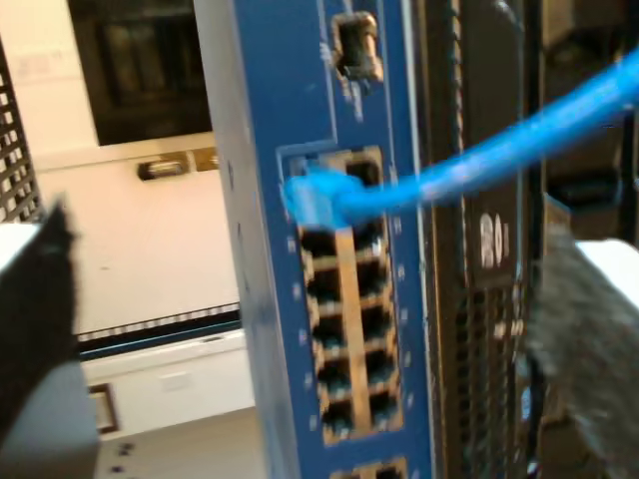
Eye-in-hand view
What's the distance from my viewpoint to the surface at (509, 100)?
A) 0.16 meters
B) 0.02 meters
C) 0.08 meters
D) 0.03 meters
A) 0.16 meters
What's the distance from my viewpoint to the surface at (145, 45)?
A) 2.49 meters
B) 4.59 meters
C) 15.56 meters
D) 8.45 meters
A) 2.49 meters
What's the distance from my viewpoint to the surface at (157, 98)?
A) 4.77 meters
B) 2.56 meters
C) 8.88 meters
B) 2.56 meters
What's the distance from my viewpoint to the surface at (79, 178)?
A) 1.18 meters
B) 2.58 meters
B) 2.58 meters
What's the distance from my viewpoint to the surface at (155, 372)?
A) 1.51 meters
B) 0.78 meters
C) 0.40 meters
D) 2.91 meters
D) 2.91 meters
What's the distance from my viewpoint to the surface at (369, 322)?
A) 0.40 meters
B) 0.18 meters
B) 0.18 meters
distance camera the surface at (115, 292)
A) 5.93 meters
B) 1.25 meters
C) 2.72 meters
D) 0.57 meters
C) 2.72 meters
